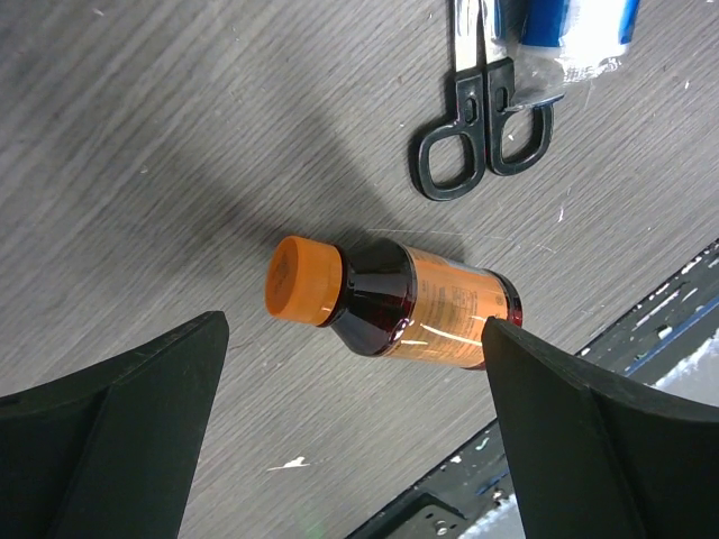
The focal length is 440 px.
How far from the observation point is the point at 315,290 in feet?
0.46

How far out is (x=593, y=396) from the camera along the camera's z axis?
3.15 inches

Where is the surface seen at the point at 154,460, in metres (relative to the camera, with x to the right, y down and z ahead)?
(-0.045, 0.042, 0.097)

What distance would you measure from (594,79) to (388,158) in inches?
3.74

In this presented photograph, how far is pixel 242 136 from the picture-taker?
0.14 metres

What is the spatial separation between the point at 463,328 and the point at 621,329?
0.623 ft

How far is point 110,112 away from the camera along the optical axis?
125mm

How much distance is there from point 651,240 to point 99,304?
0.921ft

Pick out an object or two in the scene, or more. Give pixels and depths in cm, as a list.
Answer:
- scissors [478,139]: 16.9 cm
- brown bottle [393,309]: 14.9 cm

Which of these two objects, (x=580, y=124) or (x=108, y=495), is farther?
(x=580, y=124)

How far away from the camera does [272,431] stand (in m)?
0.22

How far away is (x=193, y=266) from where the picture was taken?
159 mm

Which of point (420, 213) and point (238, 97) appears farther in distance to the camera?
point (420, 213)

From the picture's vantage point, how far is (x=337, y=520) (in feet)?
0.95

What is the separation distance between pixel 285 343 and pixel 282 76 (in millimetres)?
109

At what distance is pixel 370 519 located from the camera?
0.31 meters

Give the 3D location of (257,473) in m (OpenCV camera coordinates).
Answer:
(-0.055, 0.108, 0.235)

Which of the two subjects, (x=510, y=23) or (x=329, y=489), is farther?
(x=329, y=489)
